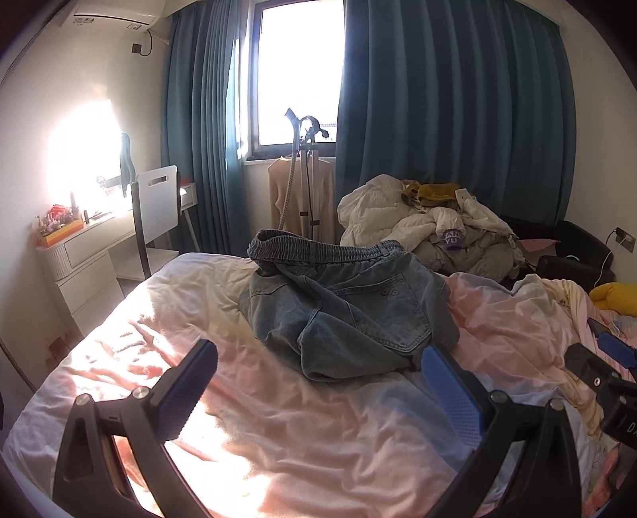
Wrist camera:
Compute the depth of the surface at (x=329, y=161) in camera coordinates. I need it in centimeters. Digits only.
138.8
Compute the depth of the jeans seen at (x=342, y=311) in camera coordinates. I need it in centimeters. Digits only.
38.3
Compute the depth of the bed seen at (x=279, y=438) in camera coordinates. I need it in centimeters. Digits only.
24.3
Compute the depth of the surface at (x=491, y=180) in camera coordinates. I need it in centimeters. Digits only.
116.6
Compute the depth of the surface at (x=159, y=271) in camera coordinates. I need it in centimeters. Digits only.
55.5
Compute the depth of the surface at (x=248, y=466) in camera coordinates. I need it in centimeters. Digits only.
20.9
